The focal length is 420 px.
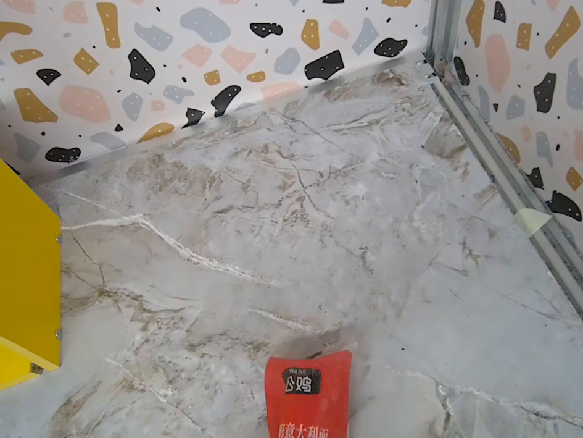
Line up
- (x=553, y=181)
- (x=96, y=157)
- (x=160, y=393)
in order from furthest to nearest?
(x=96, y=157) → (x=553, y=181) → (x=160, y=393)

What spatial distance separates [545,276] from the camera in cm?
39.9

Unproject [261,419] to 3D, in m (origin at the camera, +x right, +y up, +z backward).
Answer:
(-0.027, -0.174, -0.366)

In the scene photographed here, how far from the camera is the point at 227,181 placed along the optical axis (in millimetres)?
543

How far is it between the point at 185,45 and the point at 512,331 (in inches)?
19.56

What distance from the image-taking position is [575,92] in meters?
0.426

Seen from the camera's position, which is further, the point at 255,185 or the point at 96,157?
the point at 96,157

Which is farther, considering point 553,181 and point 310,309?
point 553,181

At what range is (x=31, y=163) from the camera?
0.629 meters

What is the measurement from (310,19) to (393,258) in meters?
0.327

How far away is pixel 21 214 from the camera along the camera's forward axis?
469 millimetres

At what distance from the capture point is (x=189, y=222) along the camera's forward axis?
0.516 metres

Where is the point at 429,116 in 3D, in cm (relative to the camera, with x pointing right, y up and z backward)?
(17.6, 11.8, -54.7)

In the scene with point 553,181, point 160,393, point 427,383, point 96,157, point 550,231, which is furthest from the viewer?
point 96,157

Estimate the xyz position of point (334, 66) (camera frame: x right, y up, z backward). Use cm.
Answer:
(6.3, 20.4, -63.9)

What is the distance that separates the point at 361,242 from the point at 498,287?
0.143 meters

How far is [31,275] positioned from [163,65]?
29.9 centimetres

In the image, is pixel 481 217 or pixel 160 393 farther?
pixel 481 217

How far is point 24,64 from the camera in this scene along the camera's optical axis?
0.538m

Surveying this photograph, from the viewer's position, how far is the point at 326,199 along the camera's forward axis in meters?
0.500

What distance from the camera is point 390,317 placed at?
40.3cm

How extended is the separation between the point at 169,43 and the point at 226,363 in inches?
15.24

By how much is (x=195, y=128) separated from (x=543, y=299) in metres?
0.494
